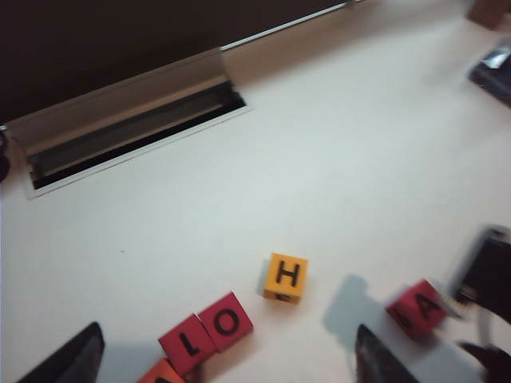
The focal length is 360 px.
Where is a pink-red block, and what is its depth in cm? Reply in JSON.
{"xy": [417, 311], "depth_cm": 45.1}
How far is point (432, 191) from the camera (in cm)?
58.5
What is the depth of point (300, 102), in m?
0.672
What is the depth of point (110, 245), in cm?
54.5
